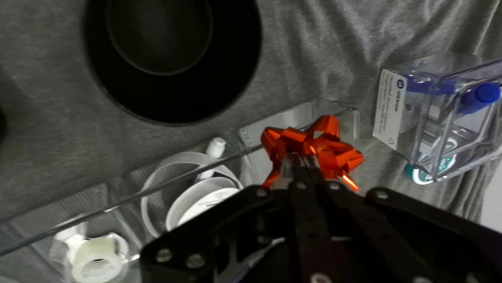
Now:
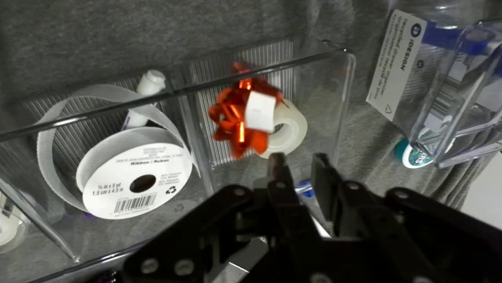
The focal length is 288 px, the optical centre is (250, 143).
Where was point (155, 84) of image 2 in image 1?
[219, 147]
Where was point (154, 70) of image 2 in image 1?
[217, 138]
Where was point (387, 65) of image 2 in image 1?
[384, 108]
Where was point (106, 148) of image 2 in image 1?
[189, 196]
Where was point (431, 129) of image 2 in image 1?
[425, 154]
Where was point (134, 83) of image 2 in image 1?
[203, 148]
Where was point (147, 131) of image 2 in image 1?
[215, 180]
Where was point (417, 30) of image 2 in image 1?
[401, 84]
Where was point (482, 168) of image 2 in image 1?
[491, 176]
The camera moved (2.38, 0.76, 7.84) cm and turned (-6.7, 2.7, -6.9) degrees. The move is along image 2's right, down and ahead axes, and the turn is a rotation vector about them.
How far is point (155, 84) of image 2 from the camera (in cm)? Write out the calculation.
Same point in image 1: (219, 147)
Lens distortion: small
With the camera's turn undone = (219, 147) rotated by (6.7, -2.7, 6.9) degrees = (207, 109)
Disparity in x = 207 - 155 = 52 px
Pixels from centre = 207 - 250 = -43 px
Depth = (focal length * move right - pixels from centre * move ahead) / disparity = (288 * 2.38 - (-43) * 7.84) / 52 = (685.44 - (-337.12)) / 52 = 1022.56 / 52 = 19.7 cm
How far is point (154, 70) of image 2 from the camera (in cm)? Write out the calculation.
Same point in image 1: (217, 138)
Lens distortion: small
With the camera's turn undone = (217, 138) rotated by (6.7, -2.7, 6.9) degrees = (206, 99)
Disparity in x = 206 - 154 = 52 px
Pixels from centre = 206 - 250 = -44 px
Depth = (focal length * move right - pixels from centre * move ahead) / disparity = (288 * 2.38 - (-44) * 7.84) / 52 = (685.44 - (-344.96)) / 52 = 1030.4 / 52 = 19.8 cm
